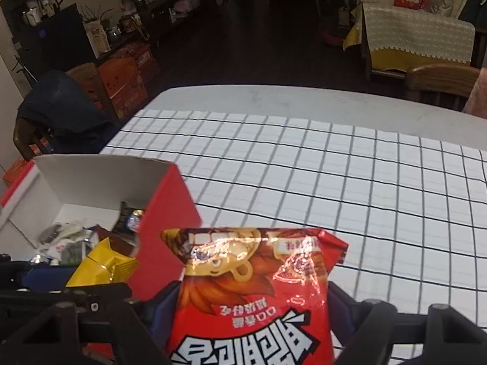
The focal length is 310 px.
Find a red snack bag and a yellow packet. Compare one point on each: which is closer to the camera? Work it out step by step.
Red snack bag: at (252, 305), depth ~ 12.0 cm
Yellow packet: at (103, 266), depth ~ 19.5 cm
Comparison: 12.0 < 19.5
Closer to the camera: red snack bag
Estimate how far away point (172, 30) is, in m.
3.135
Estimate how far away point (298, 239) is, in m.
0.138
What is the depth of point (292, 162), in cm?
46.1
